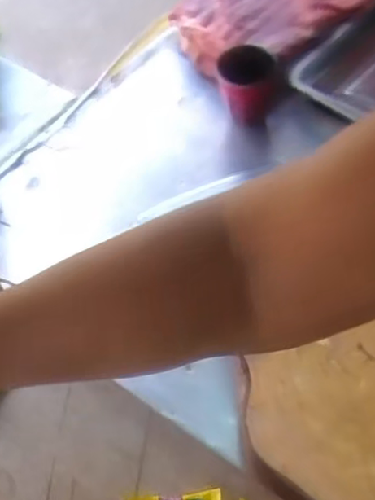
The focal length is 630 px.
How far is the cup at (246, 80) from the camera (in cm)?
91.6
